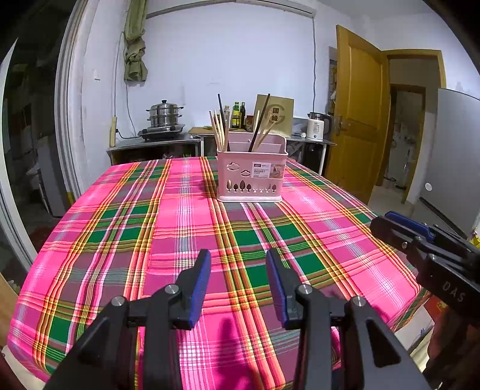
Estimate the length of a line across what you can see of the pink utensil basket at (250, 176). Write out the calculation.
True span ≈ 13.8 cm
Edge pixels: (218, 166), (284, 167)
Span in pixels = √((284 - 218)² + (167 - 166)²) = 66 px
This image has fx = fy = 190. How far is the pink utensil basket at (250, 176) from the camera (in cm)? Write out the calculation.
Depth = focal length · true span / span in pixels = 190 · 13.8 / 66 = 39.7 cm
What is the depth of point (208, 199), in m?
0.402
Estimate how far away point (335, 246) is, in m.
0.277
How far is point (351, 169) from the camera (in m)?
1.590
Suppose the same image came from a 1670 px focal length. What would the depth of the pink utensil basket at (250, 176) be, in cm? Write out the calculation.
Depth = focal length · true span / span in pixels = 1670 · 13.8 / 66 = 349.2 cm
